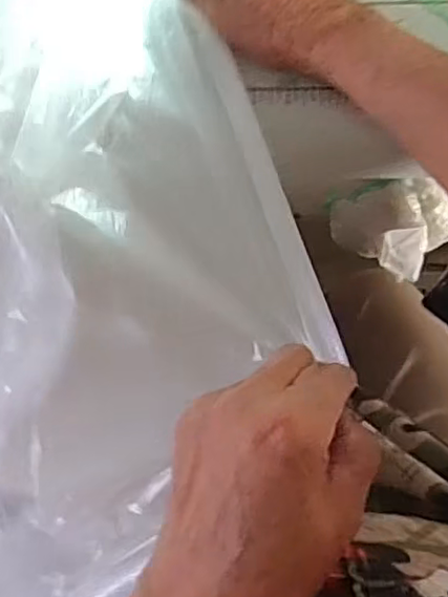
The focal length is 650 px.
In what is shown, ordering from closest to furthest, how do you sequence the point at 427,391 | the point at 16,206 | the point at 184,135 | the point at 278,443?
the point at 278,443, the point at 16,206, the point at 184,135, the point at 427,391

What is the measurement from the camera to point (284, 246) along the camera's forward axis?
335mm

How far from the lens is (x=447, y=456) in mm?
442

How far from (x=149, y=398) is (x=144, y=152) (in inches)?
5.22

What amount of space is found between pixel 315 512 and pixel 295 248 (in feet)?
0.456

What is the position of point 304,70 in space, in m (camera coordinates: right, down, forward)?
(0.046, -0.129, 0.355)

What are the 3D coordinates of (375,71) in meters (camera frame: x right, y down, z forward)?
(0.080, -0.119, 0.331)

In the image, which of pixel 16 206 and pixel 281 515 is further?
pixel 16 206

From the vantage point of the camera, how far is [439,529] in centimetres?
39.3

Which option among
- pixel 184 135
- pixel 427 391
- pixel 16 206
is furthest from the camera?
pixel 427 391

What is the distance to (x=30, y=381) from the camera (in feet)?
1.023

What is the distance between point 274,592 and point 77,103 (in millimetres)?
260

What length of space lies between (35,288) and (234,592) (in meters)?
0.162

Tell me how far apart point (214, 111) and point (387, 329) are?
0.945ft

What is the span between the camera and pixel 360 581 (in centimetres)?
31.7

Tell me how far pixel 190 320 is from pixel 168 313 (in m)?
0.011

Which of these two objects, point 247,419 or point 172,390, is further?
point 172,390

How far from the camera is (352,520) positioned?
0.853 ft

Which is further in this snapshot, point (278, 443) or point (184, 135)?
point (184, 135)

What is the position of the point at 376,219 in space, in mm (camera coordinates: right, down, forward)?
(133, -69, 563)

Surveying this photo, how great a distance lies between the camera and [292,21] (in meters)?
0.341

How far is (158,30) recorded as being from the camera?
0.380 meters

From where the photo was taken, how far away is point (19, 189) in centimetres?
31.6
